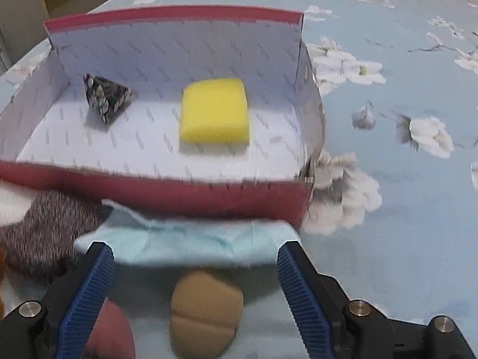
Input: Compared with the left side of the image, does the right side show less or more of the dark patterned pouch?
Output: Less
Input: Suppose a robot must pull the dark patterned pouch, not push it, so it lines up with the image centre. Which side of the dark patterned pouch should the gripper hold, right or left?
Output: Right
